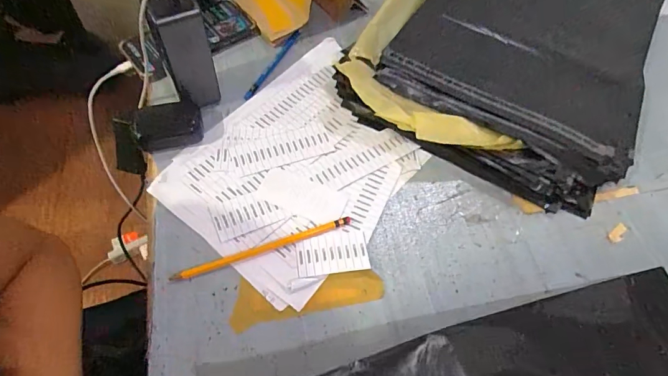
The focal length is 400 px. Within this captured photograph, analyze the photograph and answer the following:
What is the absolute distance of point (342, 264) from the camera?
0.40 metres

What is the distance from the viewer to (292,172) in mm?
455

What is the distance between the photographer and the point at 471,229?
1.432 feet

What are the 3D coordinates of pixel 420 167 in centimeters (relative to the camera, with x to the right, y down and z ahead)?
(9.9, -2.4, 47.0)

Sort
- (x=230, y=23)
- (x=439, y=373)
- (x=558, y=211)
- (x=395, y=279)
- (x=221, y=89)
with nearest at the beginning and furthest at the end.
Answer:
(x=439, y=373) < (x=395, y=279) < (x=558, y=211) < (x=221, y=89) < (x=230, y=23)

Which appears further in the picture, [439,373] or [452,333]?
[452,333]

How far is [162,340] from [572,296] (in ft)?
1.28

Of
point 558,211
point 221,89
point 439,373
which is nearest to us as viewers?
point 439,373

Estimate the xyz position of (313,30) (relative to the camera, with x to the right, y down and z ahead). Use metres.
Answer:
(-0.031, -0.228, 0.591)

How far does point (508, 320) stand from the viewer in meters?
0.36

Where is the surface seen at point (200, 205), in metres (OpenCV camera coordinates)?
(-0.144, 0.019, 0.425)

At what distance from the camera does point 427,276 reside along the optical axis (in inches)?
15.93

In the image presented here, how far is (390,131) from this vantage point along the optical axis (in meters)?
0.49

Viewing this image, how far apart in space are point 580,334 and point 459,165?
20.4 cm

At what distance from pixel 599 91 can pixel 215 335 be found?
52.7cm

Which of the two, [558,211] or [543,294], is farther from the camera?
[558,211]

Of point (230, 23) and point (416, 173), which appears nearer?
point (416, 173)

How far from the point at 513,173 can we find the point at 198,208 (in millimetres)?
345

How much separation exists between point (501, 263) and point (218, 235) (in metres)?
0.29

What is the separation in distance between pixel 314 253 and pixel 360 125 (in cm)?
18.0

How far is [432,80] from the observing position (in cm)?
50.1

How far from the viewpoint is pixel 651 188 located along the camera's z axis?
0.48 meters

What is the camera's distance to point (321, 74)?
53.4cm
